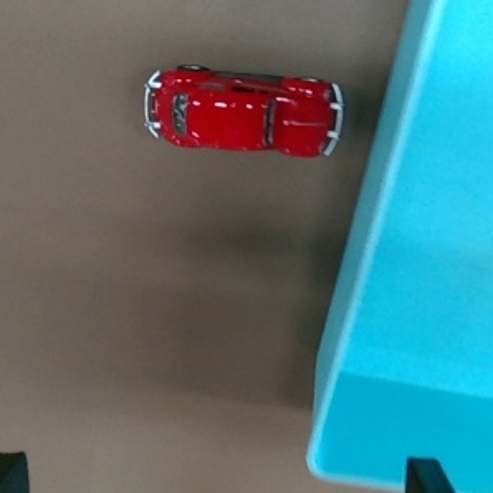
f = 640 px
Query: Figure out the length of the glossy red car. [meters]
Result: 0.115
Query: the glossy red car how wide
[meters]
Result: 0.042
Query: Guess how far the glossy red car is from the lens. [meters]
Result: 0.351
